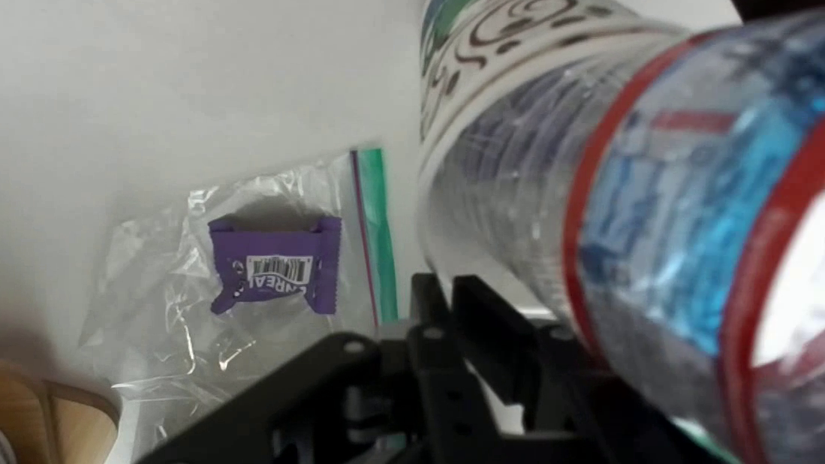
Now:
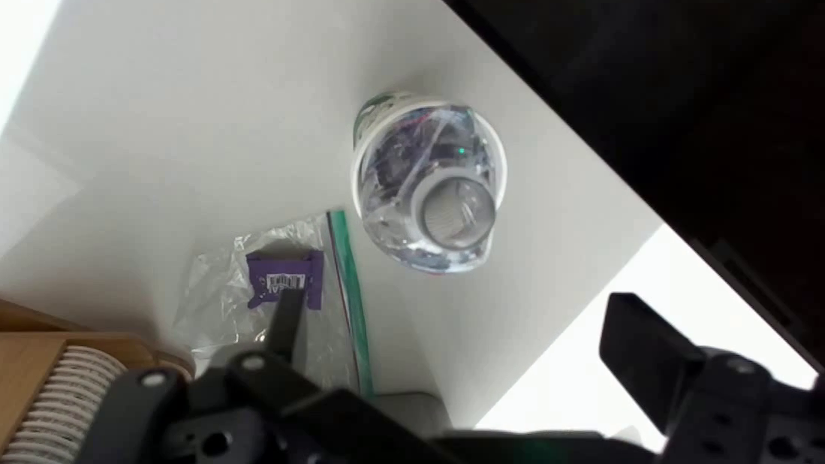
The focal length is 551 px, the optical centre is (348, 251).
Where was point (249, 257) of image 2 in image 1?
[215, 226]
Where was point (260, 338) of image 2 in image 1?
[231, 366]
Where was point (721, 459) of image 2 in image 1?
on the gripper
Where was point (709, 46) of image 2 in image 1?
hidden
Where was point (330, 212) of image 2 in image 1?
[358, 150]
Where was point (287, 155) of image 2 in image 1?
[288, 42]
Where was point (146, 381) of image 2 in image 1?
on the gripper
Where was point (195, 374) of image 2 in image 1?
[120, 417]
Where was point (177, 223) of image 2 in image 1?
[82, 162]
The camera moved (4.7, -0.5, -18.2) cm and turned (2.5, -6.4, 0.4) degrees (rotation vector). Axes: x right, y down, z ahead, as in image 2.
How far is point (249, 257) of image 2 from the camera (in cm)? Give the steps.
Match in image 1: (215, 226)
Lens distortion: small
Corrected for the turn = (215, 226) rotated by (-2.5, 6.4, -0.4) degrees = (279, 251)
Shift in x = 279 − 249 = 30 px
Pixels from centre = 279 − 348 = -69 px
Depth = (focal length × move right − pixels from centre × move ahead) / shift = (551 × 4.7 − (-69) × (-18.2)) / 30 = (2589.7 − 1255.8) / 30 = 1333.9 / 30 = 44.5 cm
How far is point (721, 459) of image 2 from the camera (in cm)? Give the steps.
Match in image 1: it moves with the camera, so can't triangulate
Depth by eye ≈ 8.2 cm
